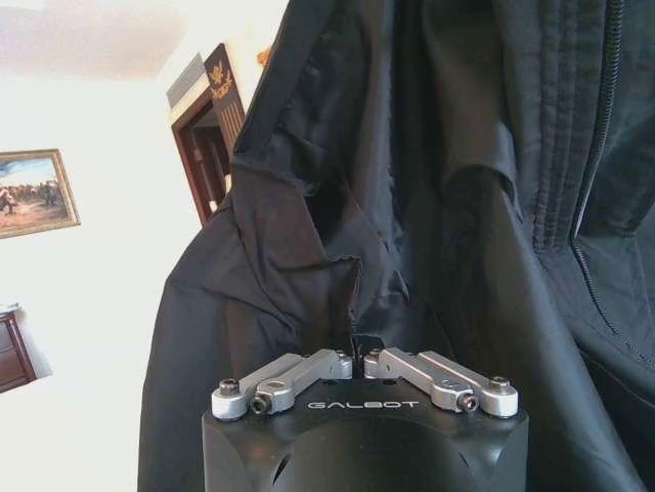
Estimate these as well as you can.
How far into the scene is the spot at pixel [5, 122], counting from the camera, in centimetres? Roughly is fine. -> 296
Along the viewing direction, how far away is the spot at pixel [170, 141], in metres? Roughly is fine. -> 3.76
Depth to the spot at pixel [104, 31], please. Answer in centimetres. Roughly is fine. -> 271
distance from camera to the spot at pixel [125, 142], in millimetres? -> 3497
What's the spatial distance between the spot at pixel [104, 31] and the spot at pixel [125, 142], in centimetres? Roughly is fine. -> 99
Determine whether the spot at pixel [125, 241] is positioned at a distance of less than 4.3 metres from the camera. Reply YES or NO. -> YES
